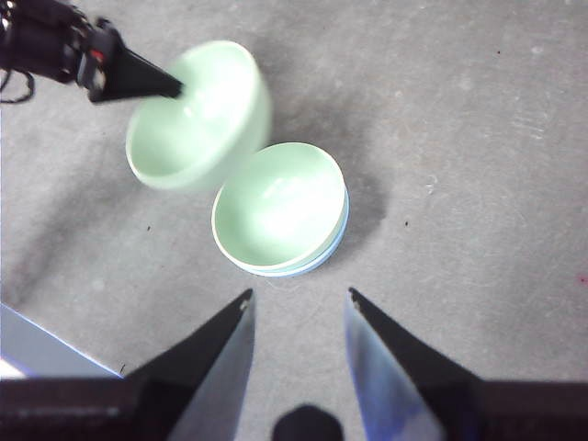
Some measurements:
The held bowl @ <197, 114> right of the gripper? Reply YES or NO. NO
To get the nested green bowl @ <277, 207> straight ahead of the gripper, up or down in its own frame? It's down.
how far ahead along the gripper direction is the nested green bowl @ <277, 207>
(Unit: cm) It's 29.4 centimeters.
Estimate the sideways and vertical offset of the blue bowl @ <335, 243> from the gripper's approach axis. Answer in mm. Go 32 millimeters right and 86 millimeters down.
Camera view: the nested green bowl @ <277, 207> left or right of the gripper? Left, judging by the image.
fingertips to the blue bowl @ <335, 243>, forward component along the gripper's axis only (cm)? 23.1 centimeters more.
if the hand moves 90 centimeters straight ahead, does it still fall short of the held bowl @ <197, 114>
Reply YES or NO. NO
